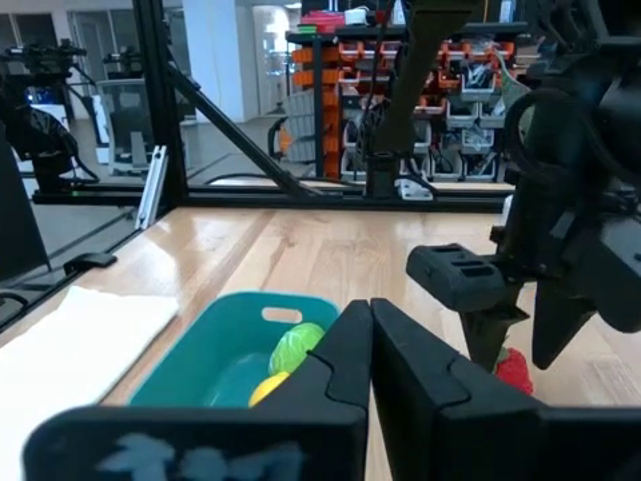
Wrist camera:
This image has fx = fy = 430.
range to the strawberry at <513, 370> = 12.9 inches
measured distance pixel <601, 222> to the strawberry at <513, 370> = 5.4 inches
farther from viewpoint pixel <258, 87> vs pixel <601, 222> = Pixel <258, 87>
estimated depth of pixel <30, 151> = 30.8 inches
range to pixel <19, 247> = 94.8 inches
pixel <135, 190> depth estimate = 32.5 inches
